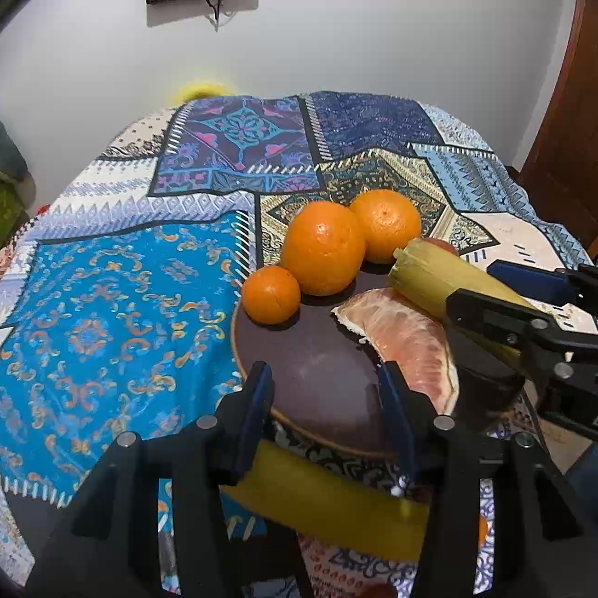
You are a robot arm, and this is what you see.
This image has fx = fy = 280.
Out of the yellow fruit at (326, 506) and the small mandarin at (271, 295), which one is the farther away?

The small mandarin is the more distant one.

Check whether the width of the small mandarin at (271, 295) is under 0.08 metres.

yes

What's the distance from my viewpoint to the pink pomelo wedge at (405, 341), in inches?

That's 5.8 inches.

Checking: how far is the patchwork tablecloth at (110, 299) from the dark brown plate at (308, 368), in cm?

Just about 15.8 centimetres.

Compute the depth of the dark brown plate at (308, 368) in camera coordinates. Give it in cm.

The camera is 15.5 centimetres from the dark brown plate at (308, 368).

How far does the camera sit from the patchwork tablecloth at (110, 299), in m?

About 0.168 metres.

